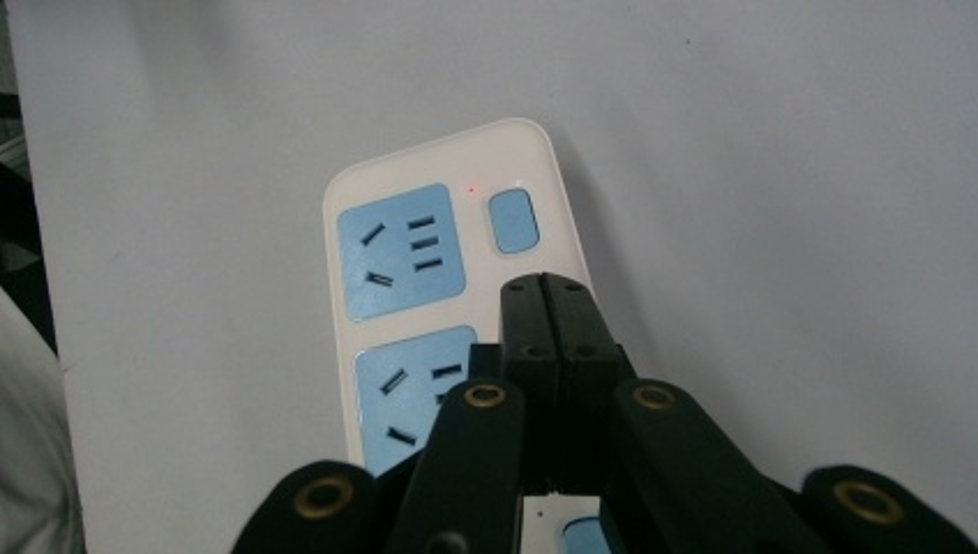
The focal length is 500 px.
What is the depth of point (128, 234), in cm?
20.2
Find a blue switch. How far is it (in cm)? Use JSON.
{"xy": [513, 220], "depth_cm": 13.5}
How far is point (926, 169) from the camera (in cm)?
14.3
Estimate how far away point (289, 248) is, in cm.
18.3
